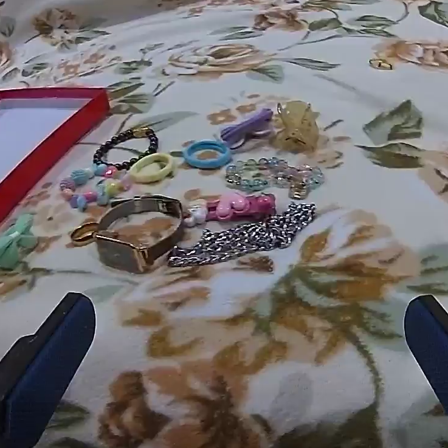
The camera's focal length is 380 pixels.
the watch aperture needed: 5.7 centimetres
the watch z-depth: 21.5 centimetres
